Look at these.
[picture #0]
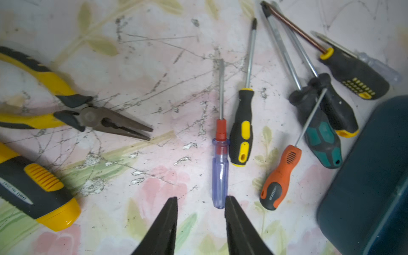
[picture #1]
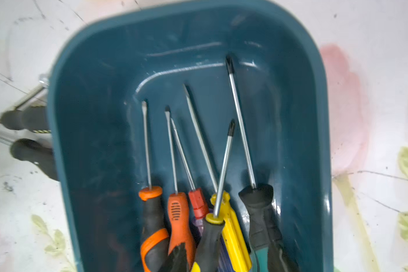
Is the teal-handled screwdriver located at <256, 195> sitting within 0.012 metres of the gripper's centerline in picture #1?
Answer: nope
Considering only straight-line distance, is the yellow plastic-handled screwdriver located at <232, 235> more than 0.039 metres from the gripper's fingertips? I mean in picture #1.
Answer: yep
